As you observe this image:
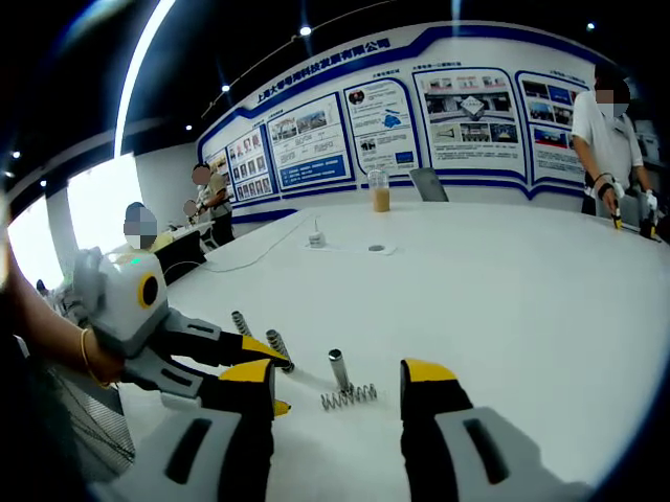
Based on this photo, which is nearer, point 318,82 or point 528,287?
point 528,287

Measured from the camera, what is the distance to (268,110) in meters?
2.448

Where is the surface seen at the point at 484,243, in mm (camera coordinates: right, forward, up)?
(346, 443, 37)

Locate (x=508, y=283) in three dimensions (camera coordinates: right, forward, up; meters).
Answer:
(0.280, 0.285, -0.042)

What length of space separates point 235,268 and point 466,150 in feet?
6.713

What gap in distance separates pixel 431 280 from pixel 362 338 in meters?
0.167

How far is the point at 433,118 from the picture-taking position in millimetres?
1601

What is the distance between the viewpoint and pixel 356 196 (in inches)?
96.14

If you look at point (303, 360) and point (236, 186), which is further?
point (236, 186)

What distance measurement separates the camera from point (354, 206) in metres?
1.107

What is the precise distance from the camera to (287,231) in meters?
0.851

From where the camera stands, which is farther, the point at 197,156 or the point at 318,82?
the point at 197,156

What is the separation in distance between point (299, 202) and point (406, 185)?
1.481 metres

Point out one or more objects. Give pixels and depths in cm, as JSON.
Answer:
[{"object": "spring", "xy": [349, 395], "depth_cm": 18.3}, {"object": "pin", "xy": [337, 368], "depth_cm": 17.1}]

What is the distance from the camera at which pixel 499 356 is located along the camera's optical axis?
0.176m

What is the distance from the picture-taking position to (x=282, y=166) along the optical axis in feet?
9.150

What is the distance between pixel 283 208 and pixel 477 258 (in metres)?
3.065

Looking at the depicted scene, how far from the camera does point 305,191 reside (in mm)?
2782
